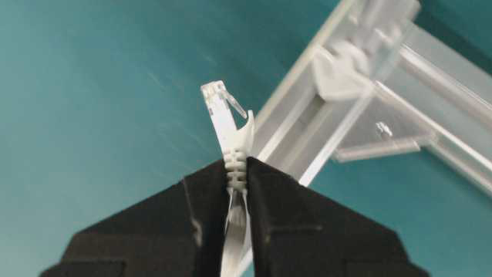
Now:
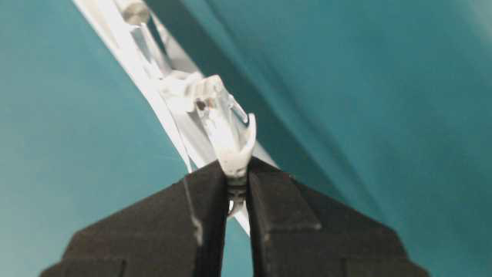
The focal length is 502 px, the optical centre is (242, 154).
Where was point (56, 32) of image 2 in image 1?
[444, 218]
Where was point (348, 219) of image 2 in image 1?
on the gripper
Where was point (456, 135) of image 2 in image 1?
out of view
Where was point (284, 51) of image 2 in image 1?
out of view
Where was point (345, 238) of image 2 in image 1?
on the gripper
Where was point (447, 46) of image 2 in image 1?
out of view
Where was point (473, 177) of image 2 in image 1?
out of view
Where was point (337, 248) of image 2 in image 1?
on the gripper
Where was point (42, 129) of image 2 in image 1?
out of view
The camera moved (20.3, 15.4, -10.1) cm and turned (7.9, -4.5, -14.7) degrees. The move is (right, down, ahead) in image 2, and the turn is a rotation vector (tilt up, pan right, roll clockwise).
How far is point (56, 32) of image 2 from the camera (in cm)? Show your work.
Match in image 1: (444, 218)
Lens distortion: small
Without the rotation = (444, 218) rotated by (-7.9, 4.5, 14.7) degrees = (465, 352)
Shift in x = 465 - 56 = 409 px
Pixels from centre = 465 - 242 = 223 px
Depth = (focal length · move right - pixels from centre · move ahead) / shift = (502 · 20.3 - 223 · (-10.1)) / 409 = (10190.6 - (-2252.3)) / 409 = 12442.9 / 409 = 30.4 cm
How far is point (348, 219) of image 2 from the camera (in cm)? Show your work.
Match in image 1: it moves with the camera, so can't triangulate
Depth ≈ 9.3 cm
